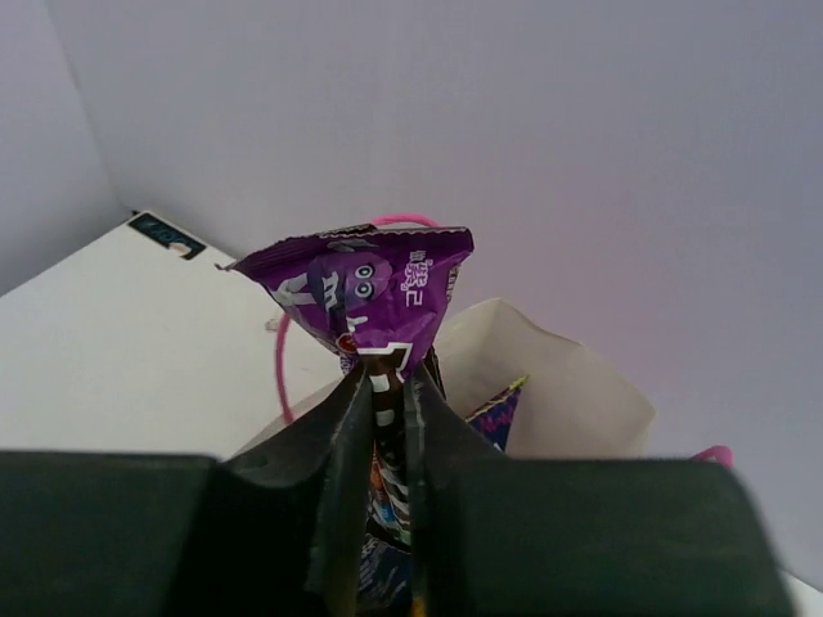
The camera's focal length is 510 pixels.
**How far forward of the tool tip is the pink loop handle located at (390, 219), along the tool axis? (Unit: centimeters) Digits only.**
29.4

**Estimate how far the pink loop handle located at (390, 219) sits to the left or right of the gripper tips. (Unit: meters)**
left 0.016

